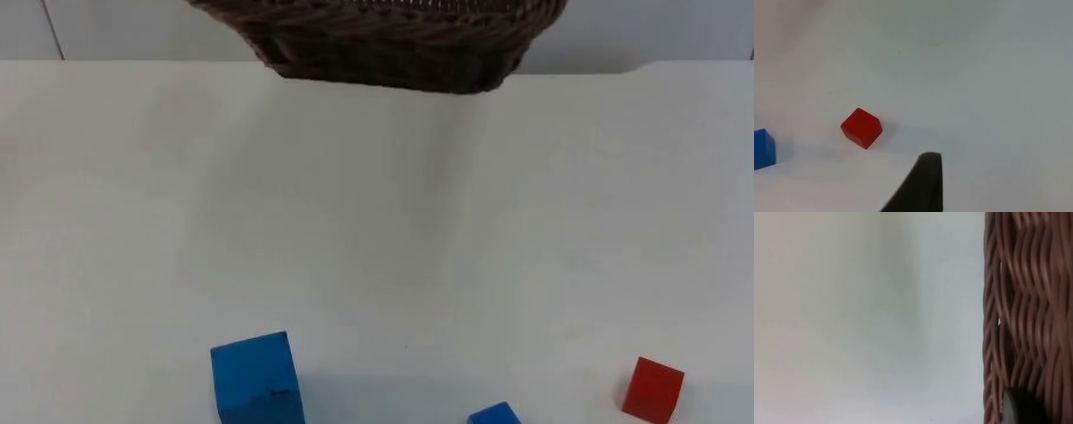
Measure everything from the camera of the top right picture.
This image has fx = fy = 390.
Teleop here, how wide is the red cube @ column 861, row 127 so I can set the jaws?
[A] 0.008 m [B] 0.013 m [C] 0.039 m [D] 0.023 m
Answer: [C]
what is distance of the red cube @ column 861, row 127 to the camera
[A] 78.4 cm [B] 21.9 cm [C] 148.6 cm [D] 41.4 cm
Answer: [D]
